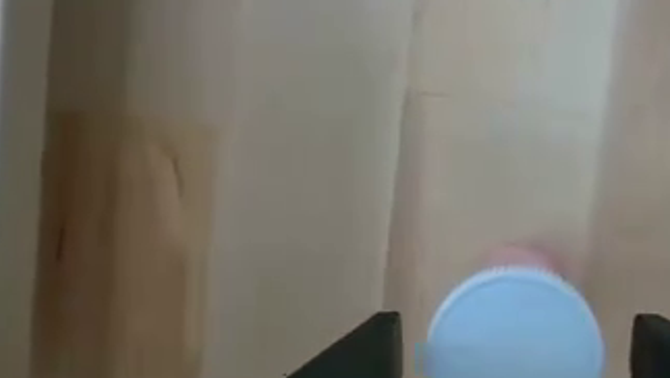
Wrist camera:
- What is the Euclidean distance between pixel (98, 227) and the white cap at (513, 360)? In centimeters, please.
- About 11.8 cm
- camera to the white cap at (513, 360) distance pls
In centimeters, please.
- About 9.3 cm
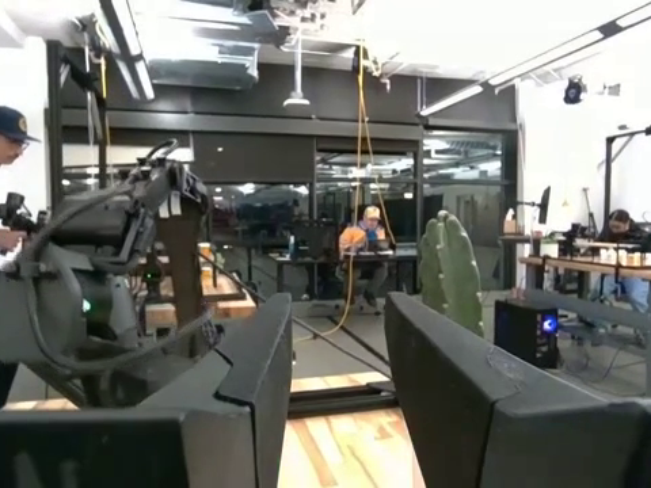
- What is the Euclidean distance between the cactus at (453, 271) and pixel (562, 241)? In centimeters, please.
- About 358.8 cm
- camera to the wooden tabletop at (337, 454) distance pls
In centimeters, please.
- About 65.5 cm
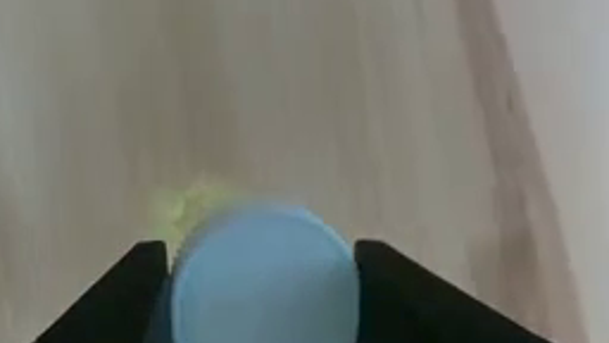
- What is the Euclidean distance between the white cap at (260, 303) and pixel (398, 282)? In centimeters, please.
- About 1.7 cm
- camera to the white cap at (260, 303) distance pls
In centimeters, please.
- About 9.9 cm
